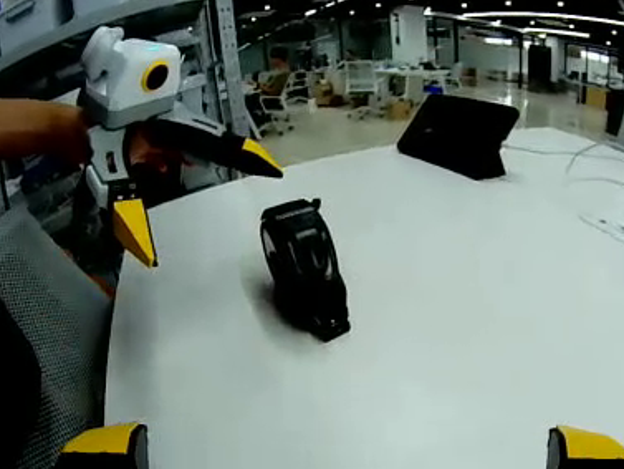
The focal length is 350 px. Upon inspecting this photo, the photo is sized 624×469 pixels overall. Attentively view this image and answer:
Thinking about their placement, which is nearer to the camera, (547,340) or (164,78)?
(547,340)

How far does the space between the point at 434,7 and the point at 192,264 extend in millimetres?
6314

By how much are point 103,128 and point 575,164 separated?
0.784 meters

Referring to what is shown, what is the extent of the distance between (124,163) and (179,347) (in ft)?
0.512

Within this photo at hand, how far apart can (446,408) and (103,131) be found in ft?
1.049

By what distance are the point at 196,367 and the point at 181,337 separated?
4.4 cm

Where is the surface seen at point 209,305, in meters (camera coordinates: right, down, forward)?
(-0.099, 0.066, 0.320)

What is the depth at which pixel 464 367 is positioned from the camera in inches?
8.53

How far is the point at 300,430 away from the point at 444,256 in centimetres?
22.9

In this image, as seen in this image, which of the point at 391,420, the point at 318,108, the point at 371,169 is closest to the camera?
the point at 391,420

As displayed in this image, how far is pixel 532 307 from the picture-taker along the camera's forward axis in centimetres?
25.5

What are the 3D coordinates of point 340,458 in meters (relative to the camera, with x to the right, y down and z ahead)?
(0.013, 0.129, 0.173)

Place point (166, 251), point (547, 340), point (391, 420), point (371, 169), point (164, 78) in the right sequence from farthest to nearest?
point (371, 169) > point (166, 251) > point (164, 78) > point (547, 340) > point (391, 420)

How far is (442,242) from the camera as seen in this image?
363mm

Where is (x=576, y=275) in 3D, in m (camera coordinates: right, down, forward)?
(0.265, 0.038, 0.278)

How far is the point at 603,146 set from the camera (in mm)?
701

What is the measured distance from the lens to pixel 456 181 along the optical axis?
1.691ft

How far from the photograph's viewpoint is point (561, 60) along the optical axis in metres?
4.279

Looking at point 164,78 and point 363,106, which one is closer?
point 164,78

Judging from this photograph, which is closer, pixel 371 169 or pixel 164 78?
pixel 164 78

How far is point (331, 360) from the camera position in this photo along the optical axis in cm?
24.3

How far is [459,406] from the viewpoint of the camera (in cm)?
18.9

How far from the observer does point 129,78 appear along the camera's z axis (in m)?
0.222
